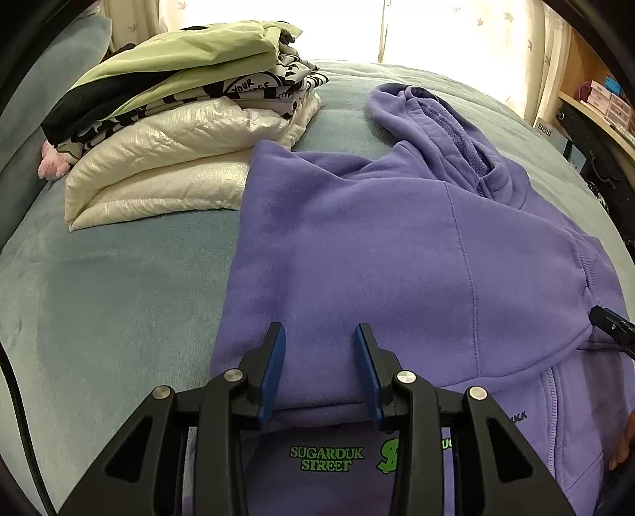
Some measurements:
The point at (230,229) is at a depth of 0.174 m.
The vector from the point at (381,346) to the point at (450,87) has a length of 0.885 m.
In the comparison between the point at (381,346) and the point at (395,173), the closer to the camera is the point at (381,346).
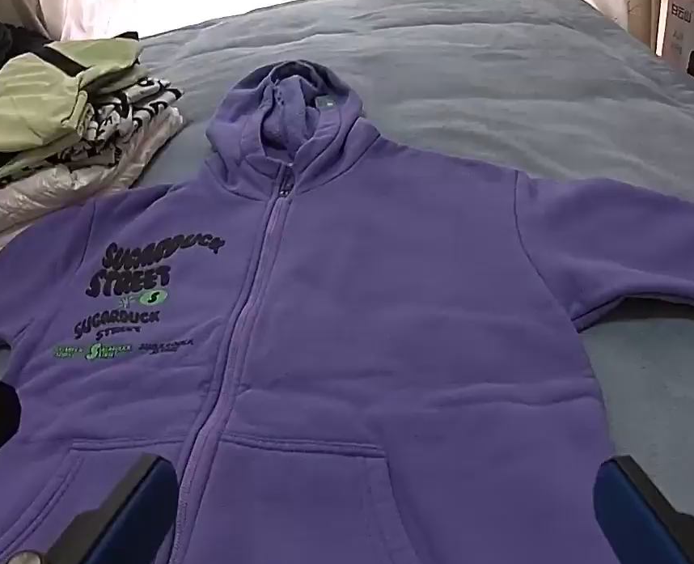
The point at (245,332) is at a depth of 0.367 m.
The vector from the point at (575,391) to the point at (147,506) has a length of 0.266 m.
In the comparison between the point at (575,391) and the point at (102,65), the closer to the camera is the point at (575,391).
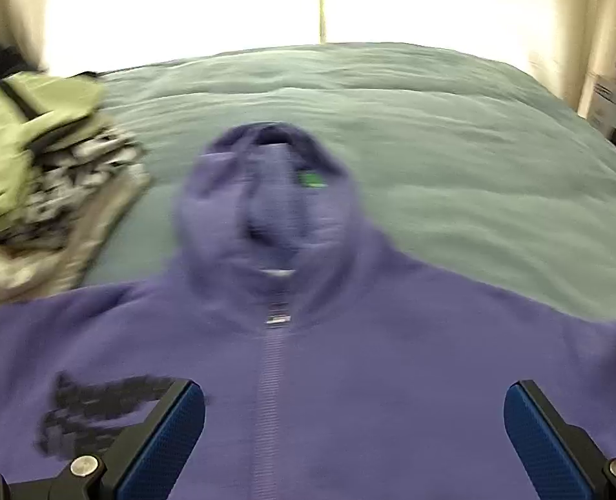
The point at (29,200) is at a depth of 0.292 m.
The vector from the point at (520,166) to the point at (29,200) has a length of 0.589 m.
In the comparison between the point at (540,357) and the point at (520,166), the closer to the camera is the point at (540,357).
